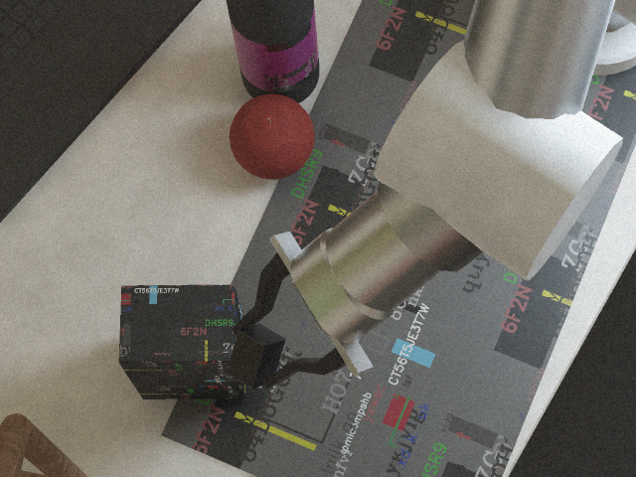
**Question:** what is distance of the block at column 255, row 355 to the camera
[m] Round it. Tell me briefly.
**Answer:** The block at column 255, row 355 appears at a camera distance of 1.2 m.

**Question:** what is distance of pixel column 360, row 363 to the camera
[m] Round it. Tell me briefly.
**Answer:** Pixel column 360, row 363 appears at a camera distance of 1.2 m.

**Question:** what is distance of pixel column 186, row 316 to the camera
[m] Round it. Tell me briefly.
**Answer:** Pixel column 186, row 316 appears at a camera distance of 1.4 m.

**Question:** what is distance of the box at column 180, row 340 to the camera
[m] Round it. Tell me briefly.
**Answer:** The box at column 180, row 340 appears at a camera distance of 1.4 m.

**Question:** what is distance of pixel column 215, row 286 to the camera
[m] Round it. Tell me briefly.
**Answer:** Pixel column 215, row 286 appears at a camera distance of 1.4 m.

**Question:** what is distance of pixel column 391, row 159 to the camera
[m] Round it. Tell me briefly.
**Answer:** Pixel column 391, row 159 appears at a camera distance of 1.1 m.

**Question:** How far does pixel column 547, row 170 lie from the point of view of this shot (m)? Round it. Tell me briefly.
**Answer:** Seen from the camera, pixel column 547, row 170 lies at a depth of 1.0 m.

